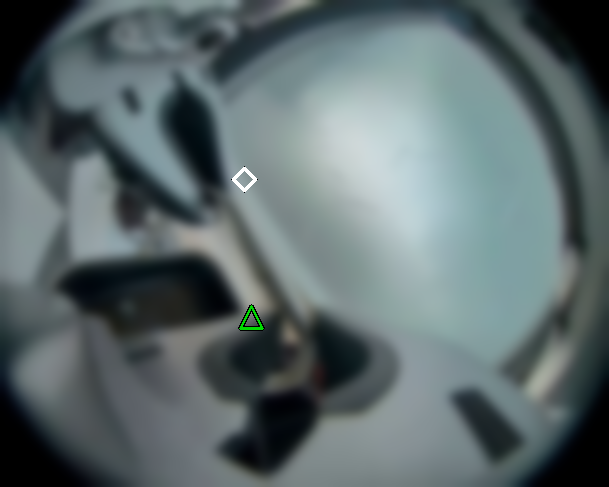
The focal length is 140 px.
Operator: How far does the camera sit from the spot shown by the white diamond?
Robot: The depth is 34.6 centimeters.
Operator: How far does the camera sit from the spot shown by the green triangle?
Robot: 8.0 centimeters from the camera.
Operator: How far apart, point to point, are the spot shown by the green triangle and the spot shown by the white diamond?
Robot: approx 35.8 centimeters
